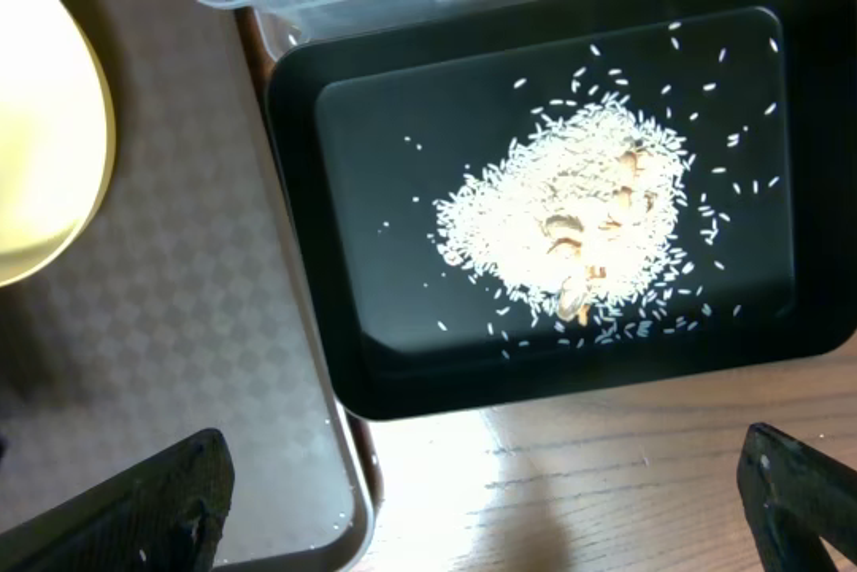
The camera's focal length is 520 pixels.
How far do the arm's fingertips sit from the black tray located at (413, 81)?
Answer: about 230 mm
does the gripper need to shift right to line up with the pale yellow plate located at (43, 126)
Yes or no?
Answer: no
I'd like to know the vertical offset, gripper frame, from my fingers' line to the pale yellow plate.
Answer: up by 34 mm
